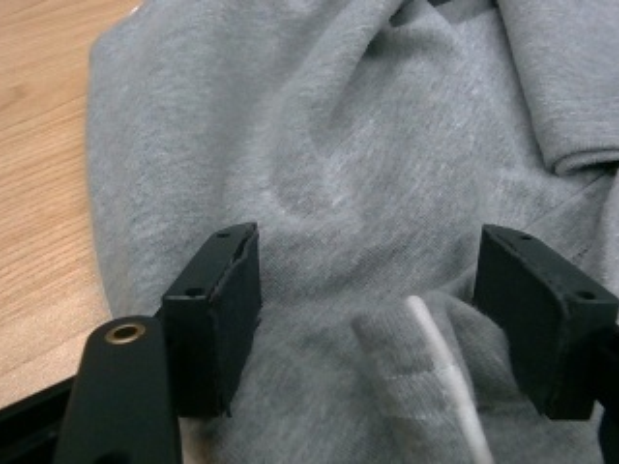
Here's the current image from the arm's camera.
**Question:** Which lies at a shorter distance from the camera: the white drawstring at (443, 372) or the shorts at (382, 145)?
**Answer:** The white drawstring.

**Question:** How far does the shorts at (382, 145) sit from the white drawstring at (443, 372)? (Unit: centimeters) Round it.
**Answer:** Roughly 6 centimetres.

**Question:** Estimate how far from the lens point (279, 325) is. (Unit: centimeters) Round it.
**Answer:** Roughly 9 centimetres.

